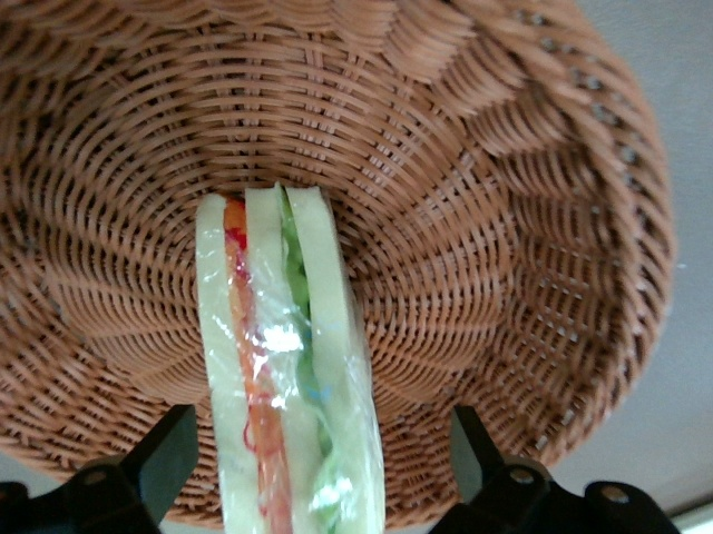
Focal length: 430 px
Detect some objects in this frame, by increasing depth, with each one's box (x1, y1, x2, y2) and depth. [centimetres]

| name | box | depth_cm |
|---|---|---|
| wrapped sandwich | [196, 186, 384, 534] | 13.8 |
| brown wicker basket | [0, 0, 674, 526] | 16.2 |

